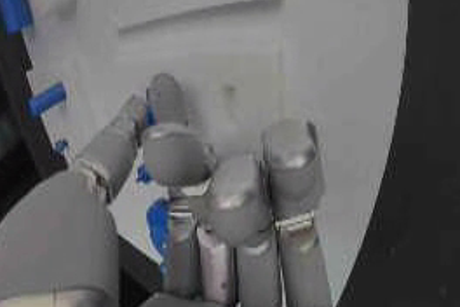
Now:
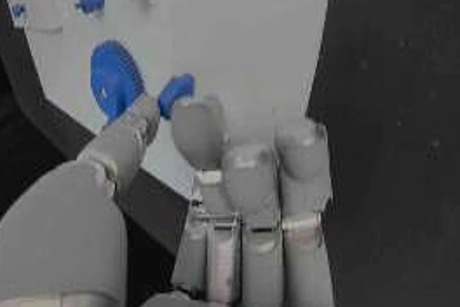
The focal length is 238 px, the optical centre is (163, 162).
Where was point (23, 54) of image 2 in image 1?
[59, 162]
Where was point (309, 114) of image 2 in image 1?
[348, 273]
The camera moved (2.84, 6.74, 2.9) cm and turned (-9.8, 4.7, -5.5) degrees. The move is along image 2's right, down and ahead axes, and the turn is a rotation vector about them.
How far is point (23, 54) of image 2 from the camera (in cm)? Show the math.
In image 1: (59, 162)
Lens distortion: too large to triangulate
Estimated depth: about 38.1 cm
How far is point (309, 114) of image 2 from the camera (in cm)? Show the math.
In image 1: (348, 273)
Lens distortion: too large to triangulate
Estimated depth: about 11.1 cm
